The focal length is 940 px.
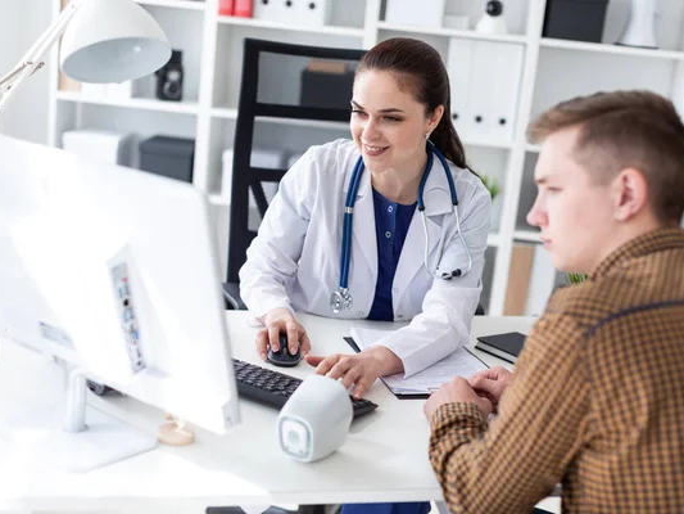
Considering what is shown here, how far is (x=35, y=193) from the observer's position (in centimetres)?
116

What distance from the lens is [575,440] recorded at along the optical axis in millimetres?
1042

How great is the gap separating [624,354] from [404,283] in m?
1.00

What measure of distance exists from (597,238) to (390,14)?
238 cm

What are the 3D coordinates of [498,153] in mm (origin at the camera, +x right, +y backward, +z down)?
(615, -3703, -406)

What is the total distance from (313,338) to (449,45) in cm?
189

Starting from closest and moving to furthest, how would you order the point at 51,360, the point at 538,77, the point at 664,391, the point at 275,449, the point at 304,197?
the point at 664,391, the point at 275,449, the point at 51,360, the point at 304,197, the point at 538,77

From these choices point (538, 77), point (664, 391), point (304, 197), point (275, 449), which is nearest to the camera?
point (664, 391)

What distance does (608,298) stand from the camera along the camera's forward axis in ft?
3.36

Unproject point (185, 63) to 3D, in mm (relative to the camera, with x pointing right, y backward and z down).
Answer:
(-603, -3625, -744)

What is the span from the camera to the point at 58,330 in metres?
1.24

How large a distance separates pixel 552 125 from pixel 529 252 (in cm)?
239

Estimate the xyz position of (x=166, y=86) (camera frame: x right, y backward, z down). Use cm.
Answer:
(-65, -349, -63)

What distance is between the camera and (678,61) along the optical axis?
3.57 metres

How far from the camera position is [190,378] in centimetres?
112

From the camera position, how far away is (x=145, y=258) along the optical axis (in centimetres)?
110

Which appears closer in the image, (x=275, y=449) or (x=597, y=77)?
(x=275, y=449)

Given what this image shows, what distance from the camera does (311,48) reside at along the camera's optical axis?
229 centimetres

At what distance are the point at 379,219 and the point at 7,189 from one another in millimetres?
972

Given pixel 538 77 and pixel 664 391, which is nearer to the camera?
pixel 664 391

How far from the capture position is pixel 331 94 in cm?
232

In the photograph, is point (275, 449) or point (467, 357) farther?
point (467, 357)

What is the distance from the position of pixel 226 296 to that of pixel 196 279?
1.04 metres
